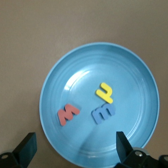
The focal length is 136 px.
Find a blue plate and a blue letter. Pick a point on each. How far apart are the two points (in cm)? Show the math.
Blue plate: at (130, 80), depth ≈ 24.3 cm
Blue letter: at (103, 112), depth ≈ 22.8 cm
Gap in the image plane ≈ 7.4 cm
Depth gap = 24.3 - 22.8 = 1.5 cm
Straight-line distance = √(gap in the image plane² + depth gap²) = √(7.4² + 1.5²) = 7.6 cm
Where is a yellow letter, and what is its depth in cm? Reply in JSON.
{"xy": [104, 94], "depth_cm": 22.7}
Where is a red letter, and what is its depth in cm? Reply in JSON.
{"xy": [68, 115], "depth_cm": 21.5}
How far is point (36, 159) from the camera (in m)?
0.21
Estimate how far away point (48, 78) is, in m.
0.19
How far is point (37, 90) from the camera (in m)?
0.22
